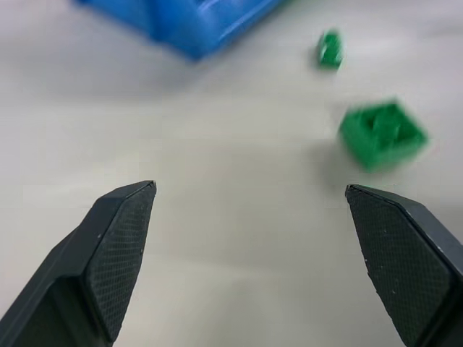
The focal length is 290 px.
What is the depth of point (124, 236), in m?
0.072
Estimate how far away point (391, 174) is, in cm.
16.3
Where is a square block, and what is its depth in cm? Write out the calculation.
Position in the image: (381, 135)
Edges: (356, 108), (402, 159)
Apparent size = √((402 - 356)² + (159 - 108)²) = 69 px
Actual size ≈ 3.9 cm
Depth = focal length · actual size / apparent size = 290 · 3.9 / 69 = 16.4 cm
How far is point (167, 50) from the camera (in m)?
0.217
